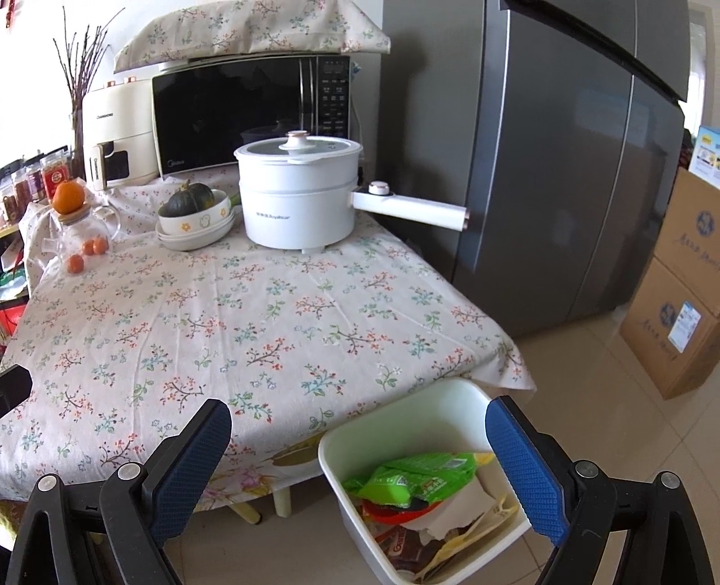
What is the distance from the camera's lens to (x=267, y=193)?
0.52m

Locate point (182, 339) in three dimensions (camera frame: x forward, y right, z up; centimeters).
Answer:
(39.4, -23.7, -4.9)

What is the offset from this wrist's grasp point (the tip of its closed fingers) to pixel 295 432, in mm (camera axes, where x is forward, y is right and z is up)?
(182, -67, -94)

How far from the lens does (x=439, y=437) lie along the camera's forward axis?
47.2 centimetres

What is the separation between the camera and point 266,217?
1.779 ft

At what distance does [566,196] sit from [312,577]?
2.901 feet

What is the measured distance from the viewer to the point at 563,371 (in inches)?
30.34

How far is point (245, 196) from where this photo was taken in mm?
549

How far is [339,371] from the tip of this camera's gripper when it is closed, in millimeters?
240

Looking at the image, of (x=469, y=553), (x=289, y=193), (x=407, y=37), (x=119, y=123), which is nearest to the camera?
(x=469, y=553)

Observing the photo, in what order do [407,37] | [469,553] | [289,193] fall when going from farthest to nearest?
[407,37]
[289,193]
[469,553]

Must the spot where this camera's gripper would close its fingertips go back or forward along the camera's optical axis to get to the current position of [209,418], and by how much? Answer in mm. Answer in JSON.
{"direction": "back", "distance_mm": 44}

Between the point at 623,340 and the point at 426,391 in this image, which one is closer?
the point at 426,391

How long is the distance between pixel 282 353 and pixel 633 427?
0.88 metres

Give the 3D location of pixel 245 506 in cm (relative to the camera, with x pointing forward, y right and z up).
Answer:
(44.8, -19.2, -33.6)

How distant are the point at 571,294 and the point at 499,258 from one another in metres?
0.37

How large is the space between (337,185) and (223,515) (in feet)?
2.04

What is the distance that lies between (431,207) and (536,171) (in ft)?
0.79

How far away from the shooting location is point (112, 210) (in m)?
0.64

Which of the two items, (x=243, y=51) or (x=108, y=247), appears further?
(x=108, y=247)

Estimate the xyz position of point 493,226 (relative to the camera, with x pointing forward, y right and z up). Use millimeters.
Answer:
(583, 251, 145)

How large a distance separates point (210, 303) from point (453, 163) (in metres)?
0.54

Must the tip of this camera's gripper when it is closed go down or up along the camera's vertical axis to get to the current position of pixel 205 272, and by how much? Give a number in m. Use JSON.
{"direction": "up", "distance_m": 0.089}

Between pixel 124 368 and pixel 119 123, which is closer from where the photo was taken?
pixel 124 368

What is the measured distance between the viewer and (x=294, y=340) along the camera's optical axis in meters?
0.40

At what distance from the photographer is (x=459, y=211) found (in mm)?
516

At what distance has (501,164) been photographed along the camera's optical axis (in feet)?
1.67
